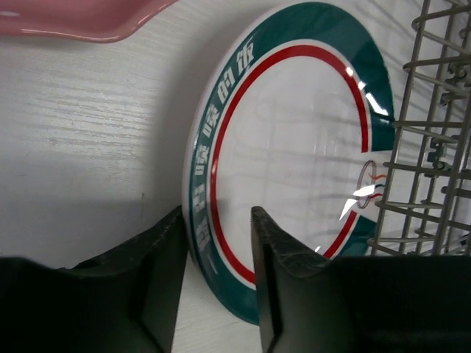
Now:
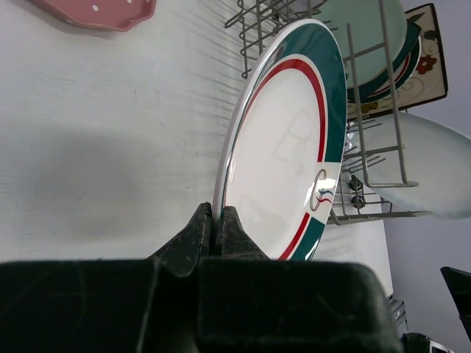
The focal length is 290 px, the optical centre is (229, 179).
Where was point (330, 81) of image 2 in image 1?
moved
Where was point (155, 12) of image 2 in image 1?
out of view
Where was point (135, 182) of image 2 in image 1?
out of view
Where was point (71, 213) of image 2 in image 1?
out of view
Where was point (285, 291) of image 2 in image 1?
on the gripper
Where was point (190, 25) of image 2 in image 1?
out of view
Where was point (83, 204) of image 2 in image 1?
out of view
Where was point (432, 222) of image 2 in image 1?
out of view
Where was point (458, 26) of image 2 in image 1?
out of view
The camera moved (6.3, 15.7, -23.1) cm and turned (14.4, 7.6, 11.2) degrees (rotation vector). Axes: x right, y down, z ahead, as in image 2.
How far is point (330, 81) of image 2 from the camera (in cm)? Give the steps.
Same point in image 1: it moved, so can't triangulate
Depth by eye ≈ 23.1 cm
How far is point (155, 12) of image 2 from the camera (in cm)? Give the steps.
Same point in image 1: out of view, so can't triangulate
Depth by eye ≈ 39.1 cm
